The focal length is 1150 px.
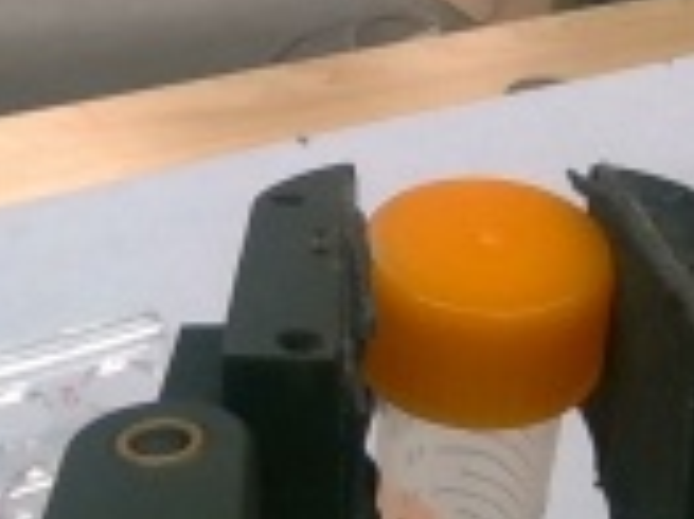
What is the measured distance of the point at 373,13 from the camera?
2.255m

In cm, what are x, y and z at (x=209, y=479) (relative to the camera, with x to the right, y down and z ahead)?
(-0.8, 1.3, 6.9)

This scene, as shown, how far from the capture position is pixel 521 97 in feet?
1.696

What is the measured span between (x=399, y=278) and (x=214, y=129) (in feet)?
1.387

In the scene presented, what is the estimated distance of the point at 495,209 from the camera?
11.3 centimetres

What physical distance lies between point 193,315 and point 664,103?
26.0 centimetres

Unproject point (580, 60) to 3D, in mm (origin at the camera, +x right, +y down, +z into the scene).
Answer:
(121, -103, 597)

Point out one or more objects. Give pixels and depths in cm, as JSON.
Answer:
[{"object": "orange screw cap", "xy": [484, 309], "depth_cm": 9.6}]

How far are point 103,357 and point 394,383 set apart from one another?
16.2cm

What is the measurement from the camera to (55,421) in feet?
0.776

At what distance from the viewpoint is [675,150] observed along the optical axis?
487mm

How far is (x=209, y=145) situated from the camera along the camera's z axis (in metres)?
0.501

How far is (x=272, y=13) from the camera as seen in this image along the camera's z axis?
222.3 cm

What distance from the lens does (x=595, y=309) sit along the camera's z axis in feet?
0.326

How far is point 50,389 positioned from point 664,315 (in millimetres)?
180
